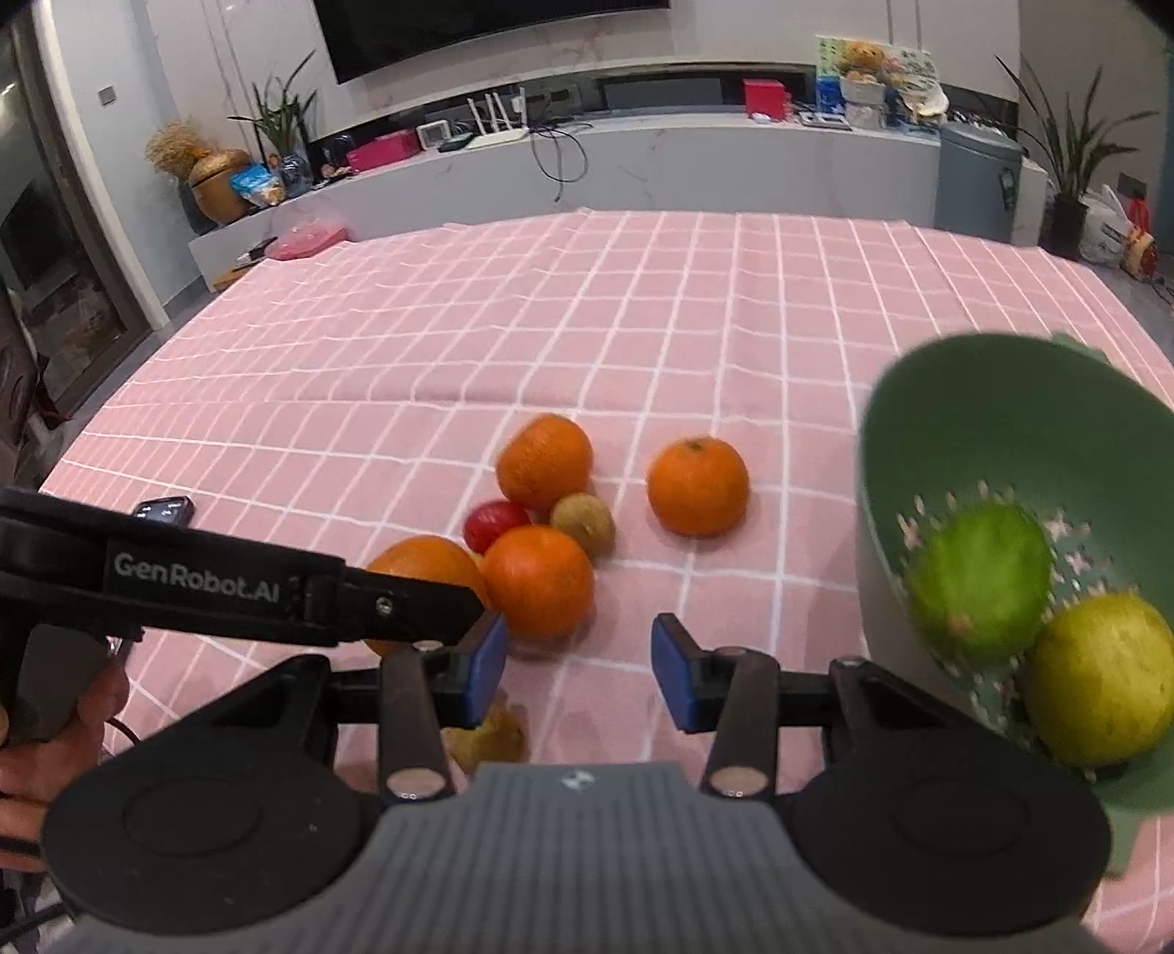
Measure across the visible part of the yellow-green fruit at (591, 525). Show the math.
Real span ≈ 2.9 cm
Edge pixels: (560, 500), (614, 544)
Span in the image = √((614 − 560)² + (544 − 500)²) = 70 px
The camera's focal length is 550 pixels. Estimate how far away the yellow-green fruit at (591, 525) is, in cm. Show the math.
Distance from the camera = focal length × real span / span in the image = 550 × 2.9 / 70 = 22.8 cm
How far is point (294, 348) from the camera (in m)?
0.450
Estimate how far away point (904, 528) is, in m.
0.209
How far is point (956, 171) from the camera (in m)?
1.002
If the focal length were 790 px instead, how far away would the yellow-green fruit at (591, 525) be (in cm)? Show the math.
Distance from the camera = focal length × real span / span in the image = 790 × 2.9 / 70 = 32.7 cm
